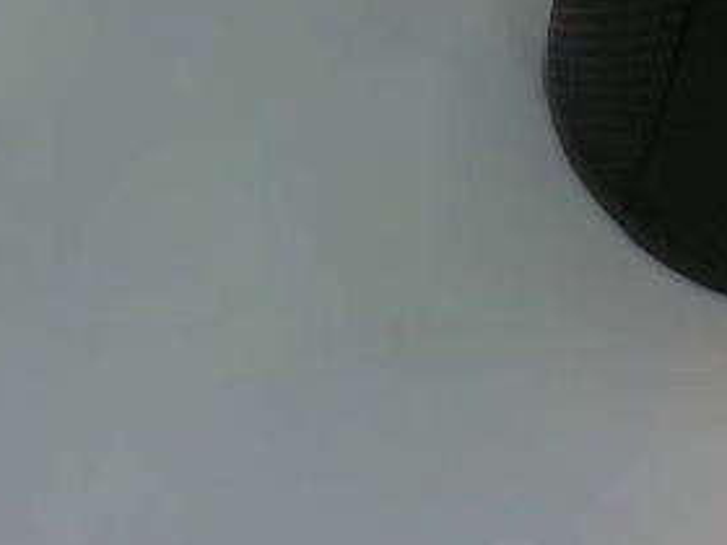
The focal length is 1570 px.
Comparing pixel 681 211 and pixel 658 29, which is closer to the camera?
pixel 658 29

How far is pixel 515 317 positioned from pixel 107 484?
63 millimetres

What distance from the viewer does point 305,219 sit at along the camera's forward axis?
0.235 metres

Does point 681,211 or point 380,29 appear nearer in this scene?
point 681,211

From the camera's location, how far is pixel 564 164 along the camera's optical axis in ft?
0.774

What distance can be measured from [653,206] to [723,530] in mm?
44

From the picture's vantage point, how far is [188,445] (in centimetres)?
22.4

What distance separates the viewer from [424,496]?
0.220 meters

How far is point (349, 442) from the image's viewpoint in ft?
0.731

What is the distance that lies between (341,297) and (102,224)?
3.8 centimetres

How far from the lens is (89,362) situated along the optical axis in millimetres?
229

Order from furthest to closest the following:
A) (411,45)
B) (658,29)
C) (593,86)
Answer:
(411,45), (593,86), (658,29)

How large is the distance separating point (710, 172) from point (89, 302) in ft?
0.299

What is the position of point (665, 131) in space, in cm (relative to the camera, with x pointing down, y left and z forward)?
(-1.8, -3.7, 19.8)

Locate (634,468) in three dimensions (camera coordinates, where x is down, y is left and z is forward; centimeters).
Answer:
(2.7, -3.7, 22.0)

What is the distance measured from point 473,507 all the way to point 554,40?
6.7cm

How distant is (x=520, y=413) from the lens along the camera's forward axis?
0.223 meters

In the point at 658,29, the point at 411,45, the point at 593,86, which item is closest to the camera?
the point at 658,29

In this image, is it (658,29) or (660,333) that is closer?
(658,29)

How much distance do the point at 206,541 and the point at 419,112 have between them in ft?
0.236

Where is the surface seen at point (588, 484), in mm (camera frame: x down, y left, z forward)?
(29, -30, 220)

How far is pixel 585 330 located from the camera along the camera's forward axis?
227 mm

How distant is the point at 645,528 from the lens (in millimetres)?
217
